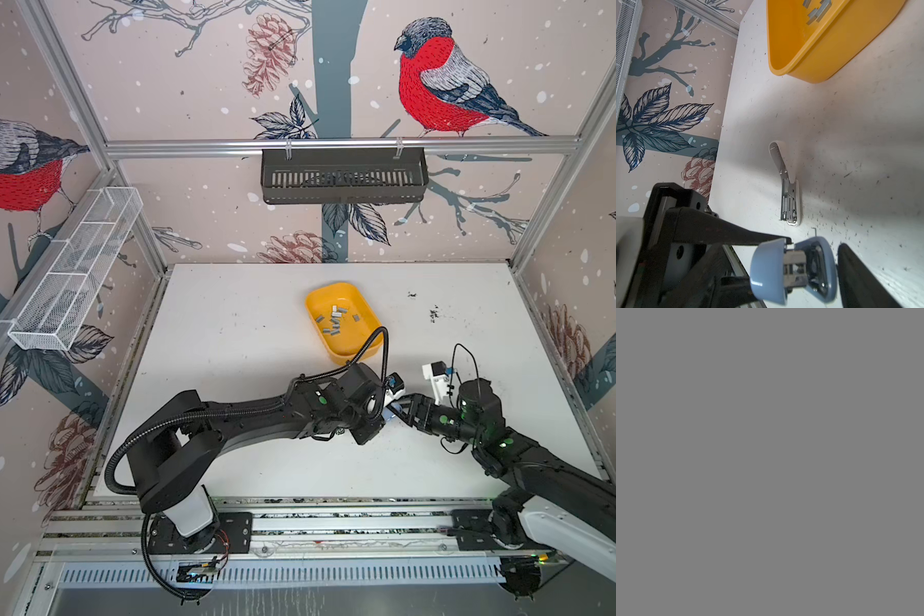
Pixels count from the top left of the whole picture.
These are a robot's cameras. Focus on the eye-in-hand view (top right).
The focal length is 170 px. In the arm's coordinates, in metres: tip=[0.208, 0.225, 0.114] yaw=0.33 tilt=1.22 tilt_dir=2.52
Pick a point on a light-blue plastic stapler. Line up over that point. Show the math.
Light-blue plastic stapler: at (767, 270)
Going straight down, the gripper lands at: (881, 243)
Error right in the image ≈ 0.007 m (as if seen from straight overhead; perspective puts the point's pixel left of the landing spot)
Error up in the image ≈ -0.007 m
Image right, in the arm's axes = (cos(yaw), sin(yaw)) = (cos(0.33), sin(0.33)) = (0.946, 0.324)
Image up, in the arm's axes = (-sin(yaw), cos(yaw)) = (-0.324, 0.946)
Move = error right × image right + error up × image up = 0.007 × (0.946, 0.324) + (-0.007) × (-0.324, 0.946) = (0.009, -0.004) m
New position = tip + move = (0.208, 0.225) + (0.009, -0.004) = (0.217, 0.221) m
Distance to move = √(0.009² + (-0.004)²) = 0.010 m
Lined up before moving (within 0.02 m)? 0.010 < 0.02, so yes
